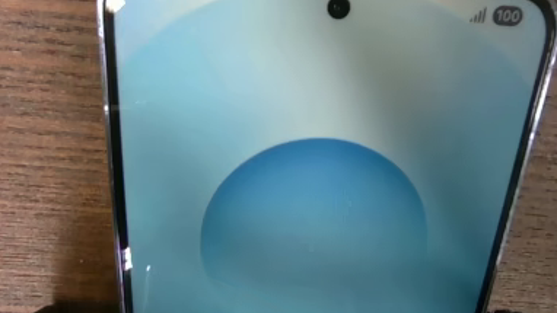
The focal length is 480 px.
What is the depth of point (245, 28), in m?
0.07
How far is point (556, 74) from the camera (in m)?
0.09
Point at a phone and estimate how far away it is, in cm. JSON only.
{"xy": [325, 90], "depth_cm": 8.0}
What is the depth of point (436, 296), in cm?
9.8
